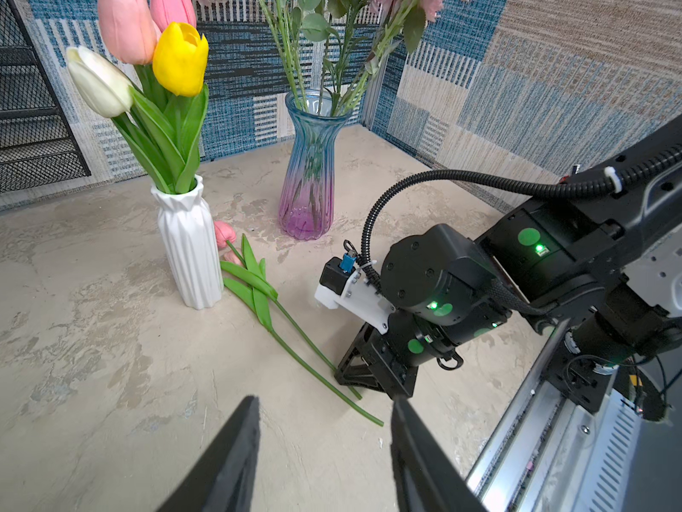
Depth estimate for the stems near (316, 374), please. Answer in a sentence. It's roughly 37.3 cm from the lens.
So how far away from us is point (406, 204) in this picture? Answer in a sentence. I'd estimate 68.2 cm.
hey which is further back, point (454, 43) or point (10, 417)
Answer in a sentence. Point (454, 43) is farther.
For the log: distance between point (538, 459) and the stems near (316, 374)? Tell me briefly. 28.4 cm
